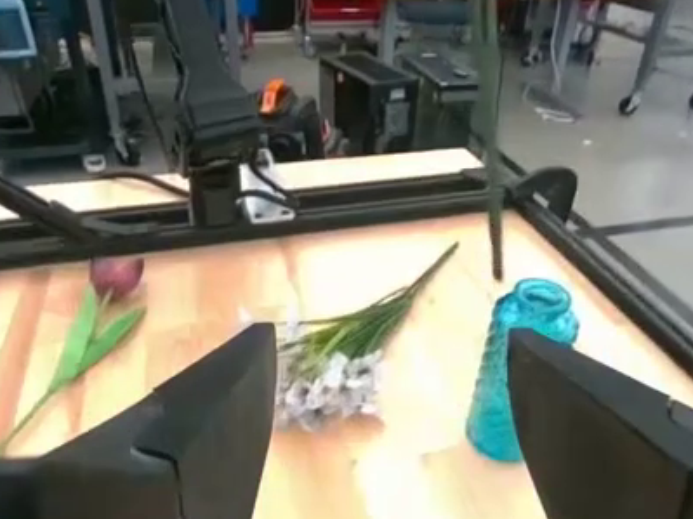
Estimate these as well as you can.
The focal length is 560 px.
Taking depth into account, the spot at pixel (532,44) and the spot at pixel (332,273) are 421.7 cm apart.
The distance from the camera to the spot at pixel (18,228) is 58.6 cm.
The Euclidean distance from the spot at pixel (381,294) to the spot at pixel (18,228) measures 38.9 cm.
